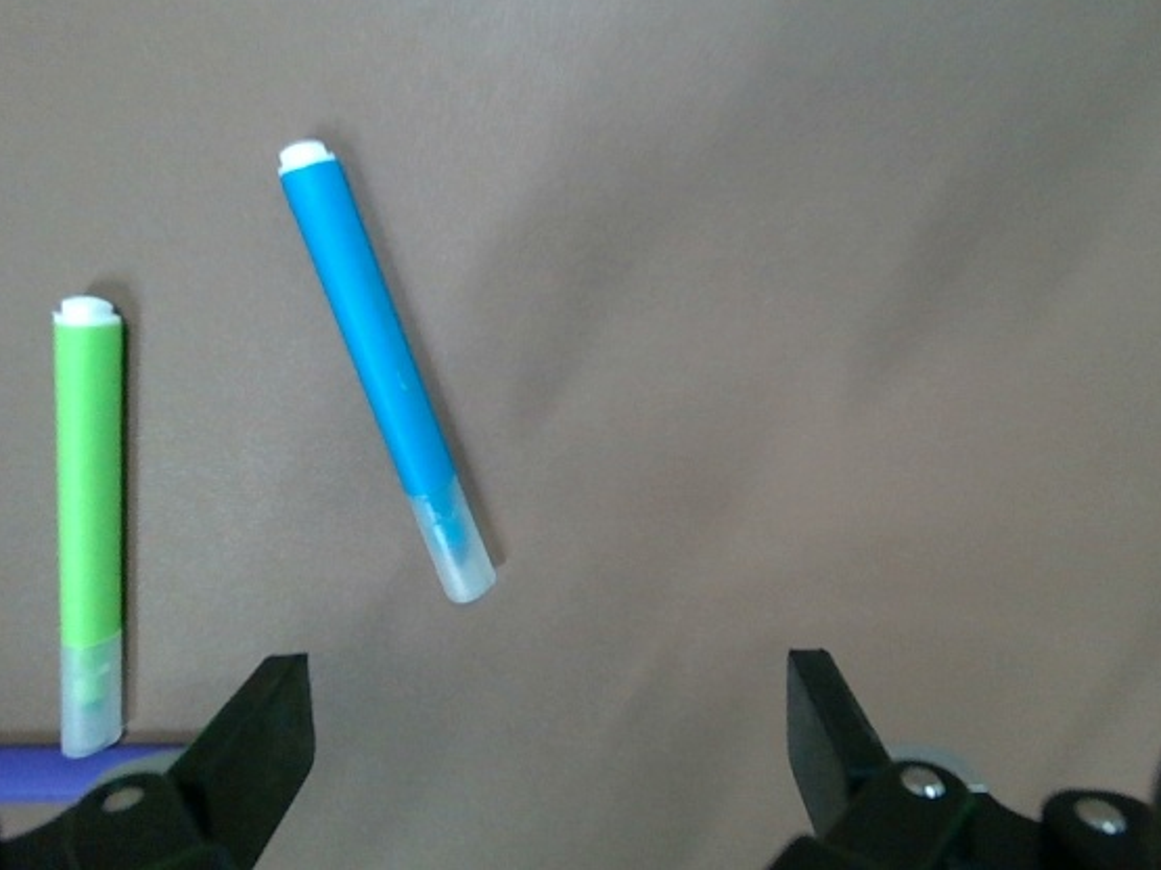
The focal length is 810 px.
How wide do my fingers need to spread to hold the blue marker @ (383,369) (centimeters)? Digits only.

1.6

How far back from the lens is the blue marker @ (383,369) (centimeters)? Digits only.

21.1

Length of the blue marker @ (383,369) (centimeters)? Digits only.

13.0

